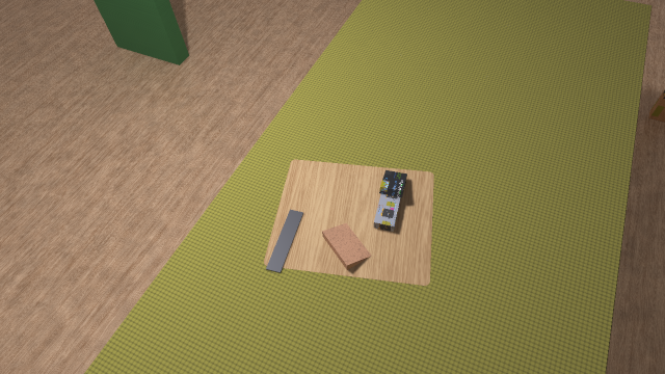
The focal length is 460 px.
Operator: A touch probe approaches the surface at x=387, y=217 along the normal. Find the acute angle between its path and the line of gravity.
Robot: roughly 0 deg
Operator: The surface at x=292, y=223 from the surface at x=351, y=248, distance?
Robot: roughly 5.7 inches
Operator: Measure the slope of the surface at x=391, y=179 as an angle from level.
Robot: roughly 20 deg
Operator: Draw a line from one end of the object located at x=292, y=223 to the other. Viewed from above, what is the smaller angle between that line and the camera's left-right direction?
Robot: roughly 74 deg
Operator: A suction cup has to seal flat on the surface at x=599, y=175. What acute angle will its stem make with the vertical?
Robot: roughly 0 deg
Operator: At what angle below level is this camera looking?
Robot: roughly 54 deg
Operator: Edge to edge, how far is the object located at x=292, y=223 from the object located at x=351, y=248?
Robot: roughly 2.3 inches
